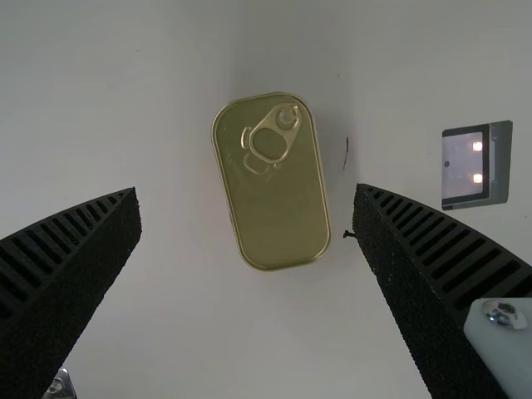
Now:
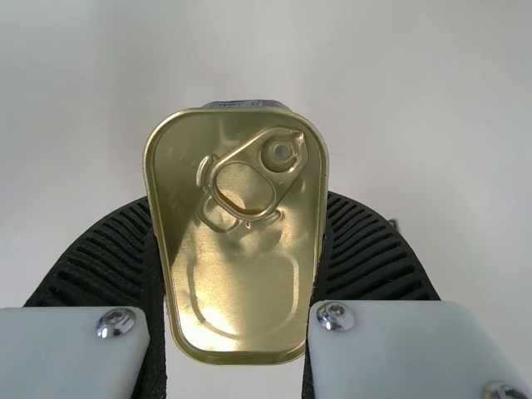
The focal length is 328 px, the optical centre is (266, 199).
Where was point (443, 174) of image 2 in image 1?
out of view
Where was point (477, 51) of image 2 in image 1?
out of view
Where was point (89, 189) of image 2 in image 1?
[118, 11]
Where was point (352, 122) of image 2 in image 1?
out of view
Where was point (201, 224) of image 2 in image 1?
moved
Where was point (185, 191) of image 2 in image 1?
moved
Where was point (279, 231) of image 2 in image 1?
moved
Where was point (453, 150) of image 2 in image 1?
out of view
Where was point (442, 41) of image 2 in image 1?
out of view
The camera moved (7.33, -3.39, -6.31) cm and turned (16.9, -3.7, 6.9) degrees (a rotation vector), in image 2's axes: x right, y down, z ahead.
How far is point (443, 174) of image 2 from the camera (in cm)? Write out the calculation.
In image 1: out of view, so can't triangulate
Depth by eye ≈ 29.4 cm
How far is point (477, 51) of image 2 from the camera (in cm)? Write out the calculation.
In image 1: out of view, so can't triangulate
Depth by eye ≈ 29.9 cm
